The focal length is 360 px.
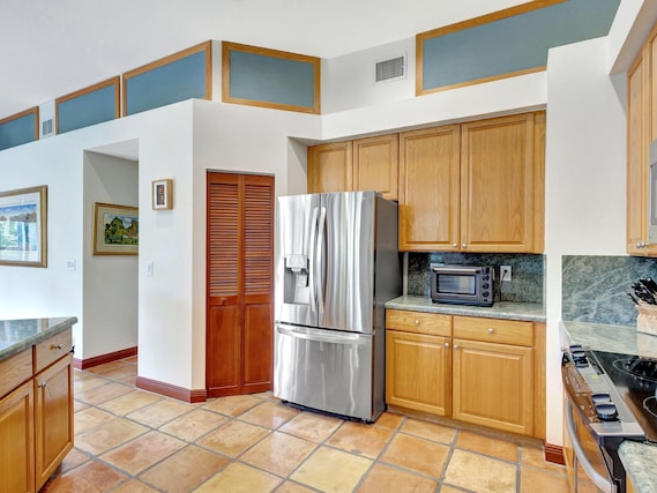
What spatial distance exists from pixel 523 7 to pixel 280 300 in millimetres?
2878

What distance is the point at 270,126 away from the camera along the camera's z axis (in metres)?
3.20

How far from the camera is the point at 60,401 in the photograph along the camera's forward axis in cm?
203

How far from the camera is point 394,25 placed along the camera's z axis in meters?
2.88

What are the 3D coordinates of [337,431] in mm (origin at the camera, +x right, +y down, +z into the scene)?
(71, 1326, 2585)

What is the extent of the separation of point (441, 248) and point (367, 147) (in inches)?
42.7

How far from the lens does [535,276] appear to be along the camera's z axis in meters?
2.73

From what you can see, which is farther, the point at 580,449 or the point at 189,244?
the point at 189,244

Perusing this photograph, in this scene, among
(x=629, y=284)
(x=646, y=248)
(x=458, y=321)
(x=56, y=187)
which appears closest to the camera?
(x=646, y=248)

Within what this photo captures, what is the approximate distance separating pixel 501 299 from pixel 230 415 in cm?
231

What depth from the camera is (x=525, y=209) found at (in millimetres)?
2506

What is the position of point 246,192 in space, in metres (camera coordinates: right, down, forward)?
(-0.71, -0.48, 3.20)

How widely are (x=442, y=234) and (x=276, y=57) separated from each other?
2.19 metres

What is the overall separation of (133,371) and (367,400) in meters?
2.62

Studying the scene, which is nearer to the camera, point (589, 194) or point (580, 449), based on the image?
point (580, 449)

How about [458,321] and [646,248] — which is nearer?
[646,248]

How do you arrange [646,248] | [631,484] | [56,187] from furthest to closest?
[56,187], [646,248], [631,484]

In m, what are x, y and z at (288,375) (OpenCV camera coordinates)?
(-0.32, 1.05, 2.94)

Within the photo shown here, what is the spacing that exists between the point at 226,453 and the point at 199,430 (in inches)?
15.9

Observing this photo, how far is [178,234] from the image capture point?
3.14 m

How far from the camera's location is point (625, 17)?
1.66 meters

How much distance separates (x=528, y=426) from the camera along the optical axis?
2.26 meters

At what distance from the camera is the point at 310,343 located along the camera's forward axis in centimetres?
284
